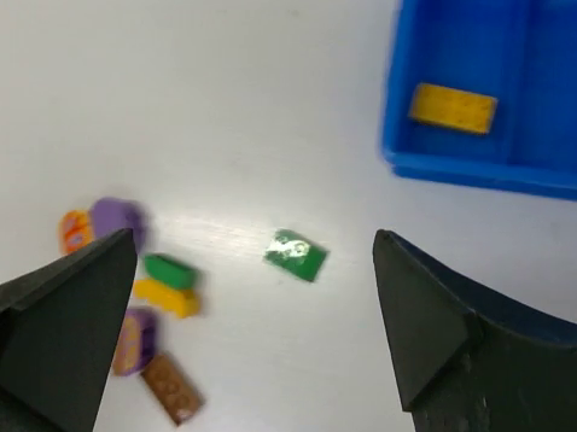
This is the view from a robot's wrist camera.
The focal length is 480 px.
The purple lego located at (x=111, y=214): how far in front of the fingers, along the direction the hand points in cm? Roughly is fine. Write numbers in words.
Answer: twenty centimetres
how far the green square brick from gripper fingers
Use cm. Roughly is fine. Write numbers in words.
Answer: twenty-nine centimetres
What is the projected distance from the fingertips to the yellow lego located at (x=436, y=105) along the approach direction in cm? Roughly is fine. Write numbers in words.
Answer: twenty-three centimetres
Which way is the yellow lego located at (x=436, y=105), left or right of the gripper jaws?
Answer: right
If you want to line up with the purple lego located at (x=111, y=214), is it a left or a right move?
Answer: left
